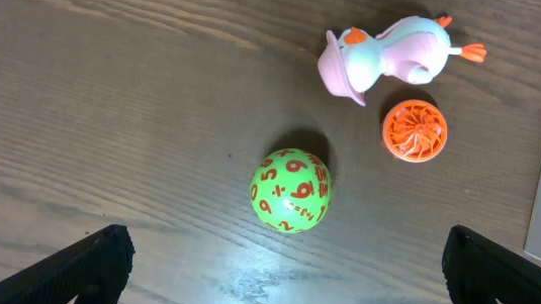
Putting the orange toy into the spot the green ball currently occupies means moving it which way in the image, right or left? Left.
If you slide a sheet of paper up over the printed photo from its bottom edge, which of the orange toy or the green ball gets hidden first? The green ball.
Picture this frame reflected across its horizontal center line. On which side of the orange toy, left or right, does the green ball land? Left.
